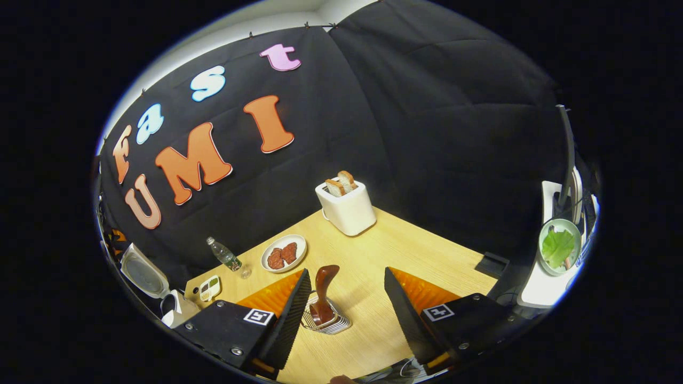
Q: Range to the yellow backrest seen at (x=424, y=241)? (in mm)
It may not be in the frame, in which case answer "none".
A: none
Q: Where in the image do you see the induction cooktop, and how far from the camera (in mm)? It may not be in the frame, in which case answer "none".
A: none
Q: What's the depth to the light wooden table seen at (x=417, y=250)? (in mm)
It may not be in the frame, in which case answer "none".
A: 400
